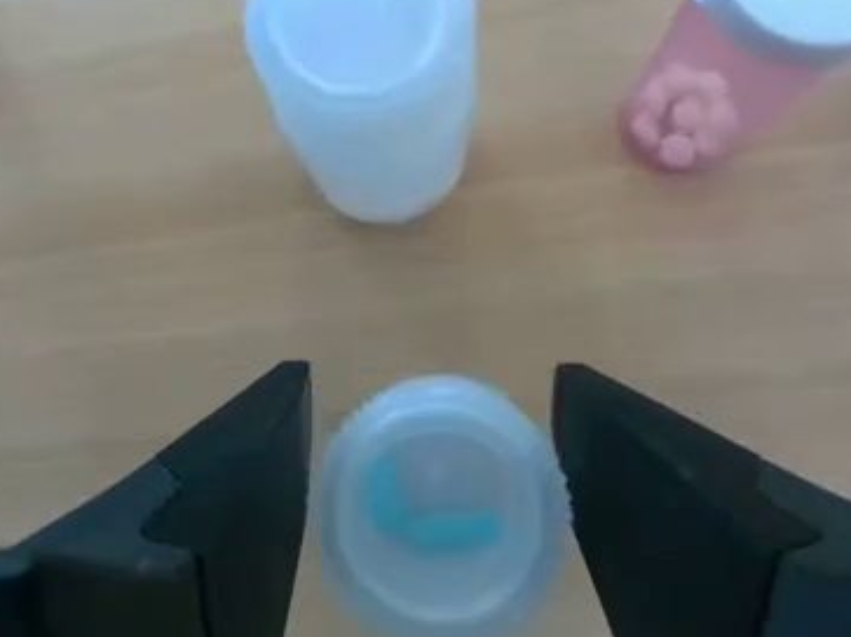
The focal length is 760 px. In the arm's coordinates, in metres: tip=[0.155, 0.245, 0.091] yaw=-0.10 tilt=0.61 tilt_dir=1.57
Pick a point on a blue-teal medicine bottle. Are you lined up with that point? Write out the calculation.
Blue-teal medicine bottle: at (434, 509)
Spot straight below the gripper: (435, 394)
Error right in the picture: about 0.000 m
Error up in the picture: about -0.015 m
Picture right, in the arm's axes = (cos(yaw), sin(yaw)) = (cos(-0.10), sin(-0.10)) = (0.995, -0.100)
Picture up, in the arm's axes = (-sin(yaw), cos(yaw)) = (0.100, 0.995)
Move = error right * picture right + error up * picture up = 0.000 * (0.995, -0.100) + (-0.015) * (0.100, 0.995) = (-0.002, -0.015) m
Goal = tip + move = (0.155, 0.245) + (-0.002, -0.015) = (0.153, 0.230) m
Length of the move = sqrt((-0.002)^2 + (-0.015)^2) = 0.015 m
Lined up (within 0.02 m)? 0.015 < 0.02, so yes
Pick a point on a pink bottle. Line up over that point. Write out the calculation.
Pink bottle: at (770, 10)
Spot straight below the gripper: (435, 394)
Error right in the picture: about 0.043 m
Error up in the picture: about 0.045 m
Picture right, in the arm's axes = (cos(yaw), sin(yaw)) = (cos(-0.10), sin(-0.10)) = (0.995, -0.100)
Picture up, in the arm's axes = (-sin(yaw), cos(yaw)) = (0.100, 0.995)
Move = error right * picture right + error up * picture up = 0.043 * (0.995, -0.100) + 0.045 * (0.100, 0.995) = (0.047, 0.040) m
Goal = tip + move = (0.155, 0.245) + (0.047, 0.040) = (0.202, 0.285) m
Length of the move = sqrt(0.047^2 + 0.040^2) = 0.062 m
Lined up already (within 0.02 m)? 0.062 >= 0.02, so no
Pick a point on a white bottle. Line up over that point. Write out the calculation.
White bottle: at (364, 57)
Spot straight below the gripper: (435, 394)
Error right in the picture: about -0.009 m
Error up in the picture: about 0.043 m
Picture right, in the arm's axes = (cos(yaw), sin(yaw)) = (cos(-0.10), sin(-0.10)) = (0.995, -0.100)
Picture up, in the arm's axes = (-sin(yaw), cos(yaw)) = (0.100, 0.995)
Move = error right * picture right + error up * picture up = -0.009 * (0.995, -0.100) + 0.043 * (0.100, 0.995) = (-0.005, 0.044) m
Goal = tip + move = (0.155, 0.245) + (-0.005, 0.044) = (0.150, 0.289) m
Length of the move = sqrt((-0.005)^2 + 0.044^2) = 0.044 m
Lined up already (within 0.02 m)? 0.044 >= 0.02, so no
